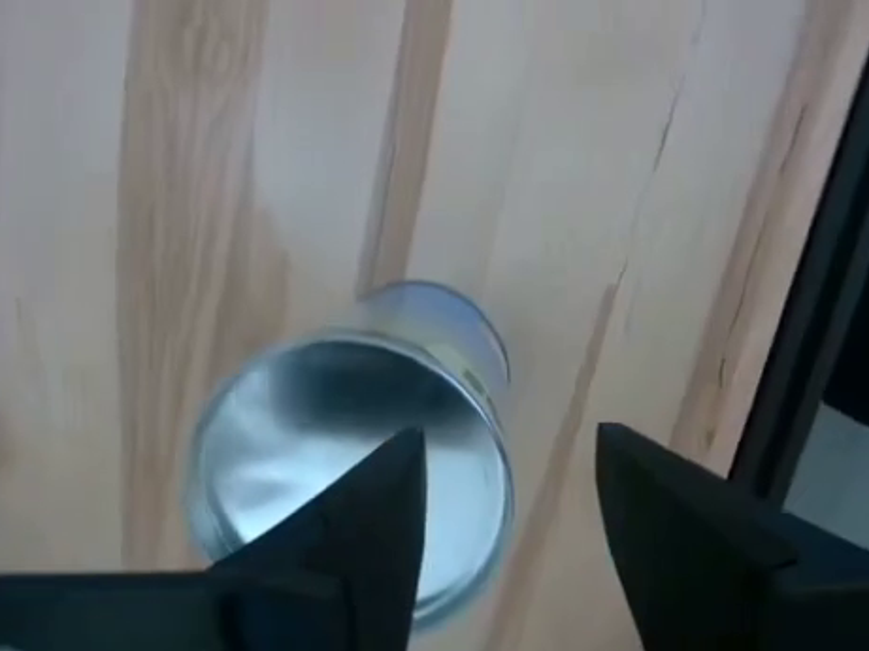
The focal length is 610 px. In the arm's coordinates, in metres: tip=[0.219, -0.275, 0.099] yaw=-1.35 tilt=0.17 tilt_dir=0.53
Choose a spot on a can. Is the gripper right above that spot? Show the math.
Can: pixel (398, 368)
Spot straight below the gripper: (508, 443)
Offset right in the picture ≈ -0.019 m
Offset up in the picture ≈ 0.014 m
Picture right, in the arm's axes = (cos(yaw), sin(yaw)) = (cos(-1.35), sin(-1.35)) = (0.219, -0.976)
Picture up, in the arm's axes = (-sin(yaw), cos(yaw)) = (0.976, 0.219)
Move = offset right × picture right + offset up × picture up = -0.019 × (0.219, -0.976) + 0.014 × (0.976, 0.219) = (0.010, 0.022) m
Goal = tip + move = (0.219, -0.275) + (0.010, 0.022) = (0.229, -0.253) m
Distance to move = √(0.010² + 0.022²) = 0.024 m
Lined up (within 0.02 m)? 0.024 ≥ 0.02, so no
